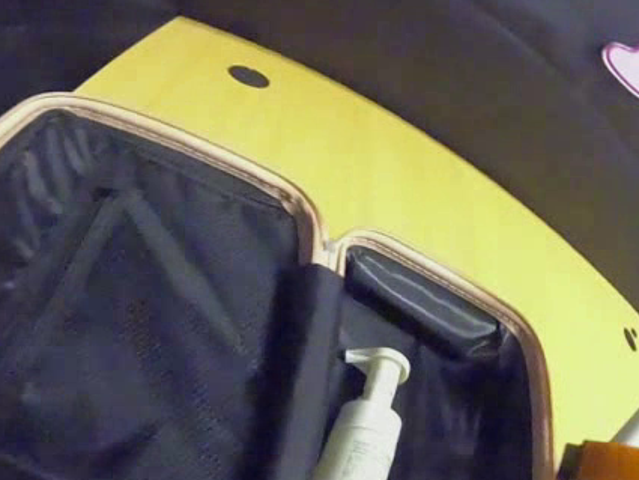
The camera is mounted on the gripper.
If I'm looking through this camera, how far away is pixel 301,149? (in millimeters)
545 millimeters
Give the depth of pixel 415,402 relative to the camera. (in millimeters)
369 millimeters
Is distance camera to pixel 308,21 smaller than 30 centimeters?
No
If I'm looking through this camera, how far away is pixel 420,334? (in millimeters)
407 millimeters
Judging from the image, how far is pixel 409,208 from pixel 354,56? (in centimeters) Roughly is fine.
27 centimeters
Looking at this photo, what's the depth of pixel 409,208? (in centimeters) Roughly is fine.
58 centimeters
